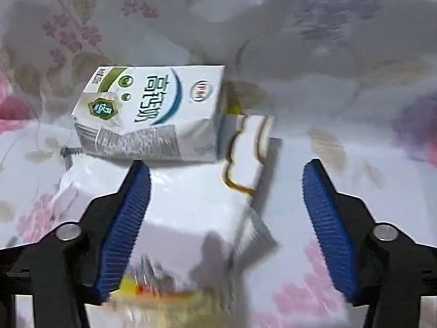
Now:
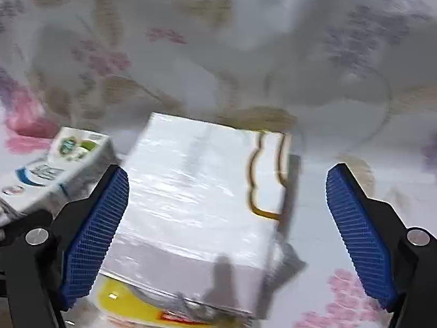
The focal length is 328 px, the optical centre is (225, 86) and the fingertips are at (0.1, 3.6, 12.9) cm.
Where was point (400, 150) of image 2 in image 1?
[371, 124]
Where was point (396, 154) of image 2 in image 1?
[367, 129]
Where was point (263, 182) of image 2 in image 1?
[241, 159]
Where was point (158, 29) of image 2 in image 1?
[131, 3]
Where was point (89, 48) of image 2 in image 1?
[60, 23]
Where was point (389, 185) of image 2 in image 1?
[360, 159]
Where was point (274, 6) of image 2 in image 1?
out of view
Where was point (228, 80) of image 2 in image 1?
[199, 54]
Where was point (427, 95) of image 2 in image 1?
[397, 69]
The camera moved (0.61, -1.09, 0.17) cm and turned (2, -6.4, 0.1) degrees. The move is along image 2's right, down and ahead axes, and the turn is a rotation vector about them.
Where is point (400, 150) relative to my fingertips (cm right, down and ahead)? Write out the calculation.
Match in image 1: (371, 124)
Lens distortion: too large to triangulate
Depth: about 23.2 cm
Right of the camera: about 14.0 cm
Down from the camera: about 5.1 cm
Offset = (right, down, depth) - fingertips = (14.0, 5.1, 23.2) - (0.1, 3.6, 12.9) = (13.9, 1.5, 10.3) cm
Would closing now pinch that exact spot? no
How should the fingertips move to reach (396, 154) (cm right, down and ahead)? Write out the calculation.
Match in image 1: (367, 129)
Lens distortion: too large to triangulate
Depth: about 23.5 cm
Right of the camera: about 13.8 cm
Down from the camera: about 5.5 cm
Offset = (right, down, depth) - fingertips = (13.8, 5.5, 23.5) - (0.1, 3.6, 12.9) = (13.7, 1.9, 10.6) cm
Would closing now pinch that exact spot? no
